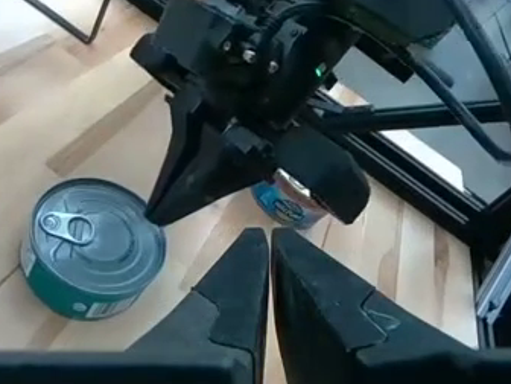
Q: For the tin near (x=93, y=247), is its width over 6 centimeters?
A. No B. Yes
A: B
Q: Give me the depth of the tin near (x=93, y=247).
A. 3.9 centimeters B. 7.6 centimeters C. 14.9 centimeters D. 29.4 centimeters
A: D
